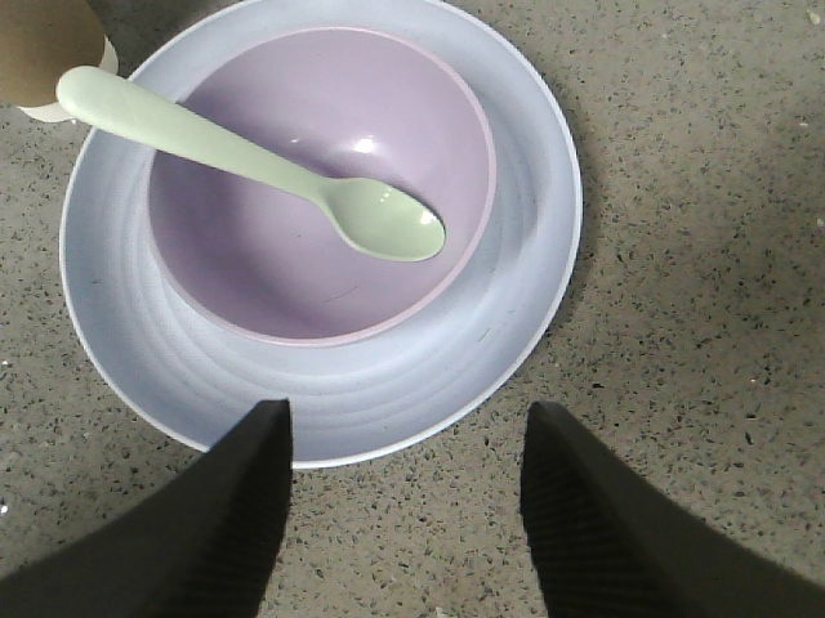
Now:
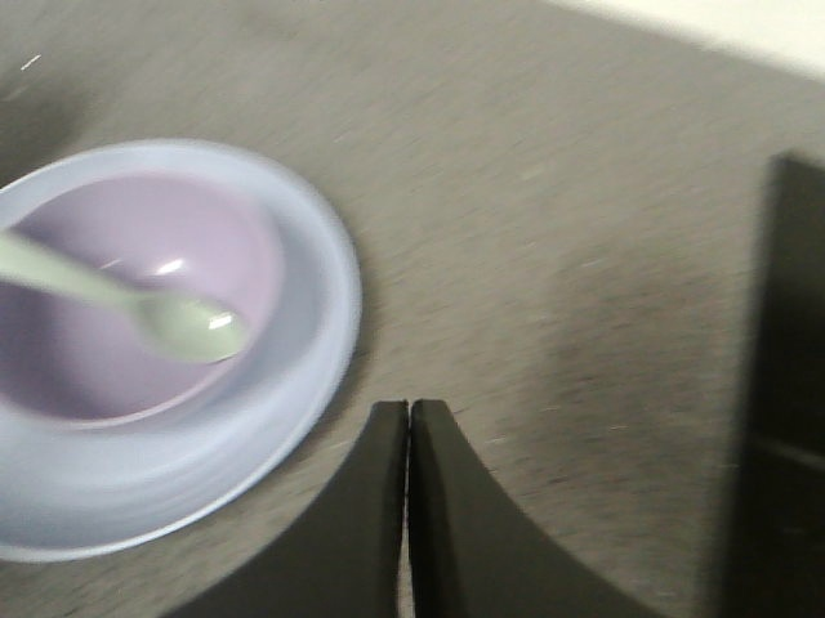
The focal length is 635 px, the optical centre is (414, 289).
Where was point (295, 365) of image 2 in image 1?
[510, 269]
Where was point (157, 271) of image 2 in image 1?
[348, 149]
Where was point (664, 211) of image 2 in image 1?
out of view
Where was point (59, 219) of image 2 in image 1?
[236, 86]
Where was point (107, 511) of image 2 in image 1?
[318, 428]
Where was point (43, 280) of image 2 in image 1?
[232, 169]
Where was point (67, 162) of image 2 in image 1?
[234, 10]
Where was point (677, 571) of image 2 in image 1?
out of view
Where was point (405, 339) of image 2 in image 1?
[639, 237]
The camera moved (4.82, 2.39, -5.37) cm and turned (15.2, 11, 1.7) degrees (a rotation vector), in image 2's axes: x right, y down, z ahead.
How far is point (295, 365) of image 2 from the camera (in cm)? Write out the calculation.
Same point in image 1: (510, 269)
Lens distortion: small
Corrected for the turn = (510, 269) rotated by (-15.2, -11, -1.7) degrees = (389, 439)
Parallax in x = 389 - 295 = 94 px
Pixels from centre = 389 - 414 = -25 px
Depth = (focal length * move right - pixels from centre * move ahead) / parallax = (635 * 4.82 - (-25) * (-5.37)) / 94 = (3060.7 - 134.25) / 94 = 2926.45 / 94 = 31.1 cm
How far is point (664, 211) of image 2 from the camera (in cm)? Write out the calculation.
Same point in image 1: out of view, so can't triangulate
Depth: about 40.6 cm
